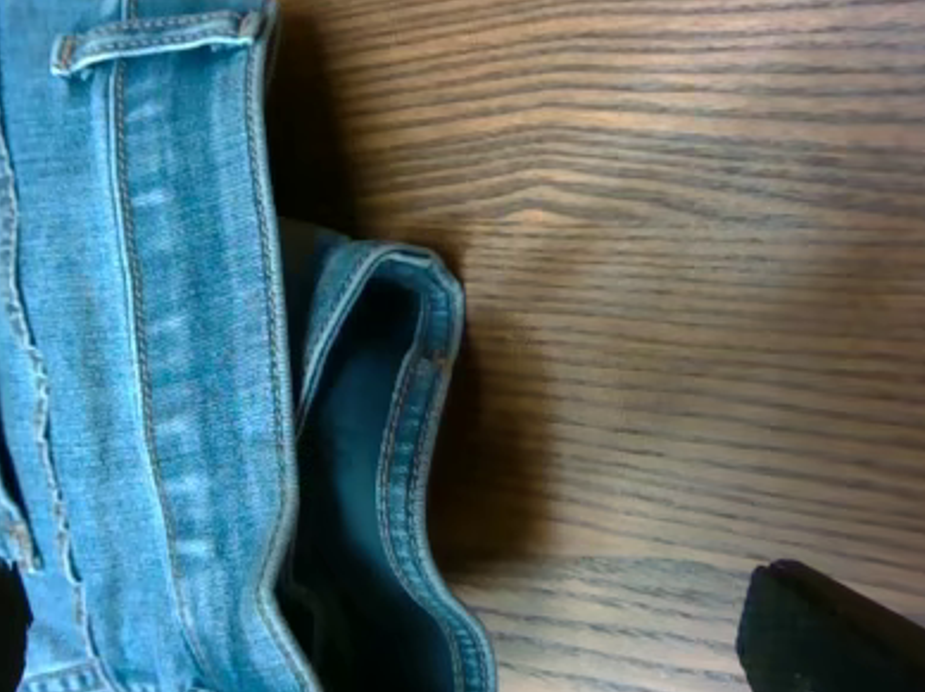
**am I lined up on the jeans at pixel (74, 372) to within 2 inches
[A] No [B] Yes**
A

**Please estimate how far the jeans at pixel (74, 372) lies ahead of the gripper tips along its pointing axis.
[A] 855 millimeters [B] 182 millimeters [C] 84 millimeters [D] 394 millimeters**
C

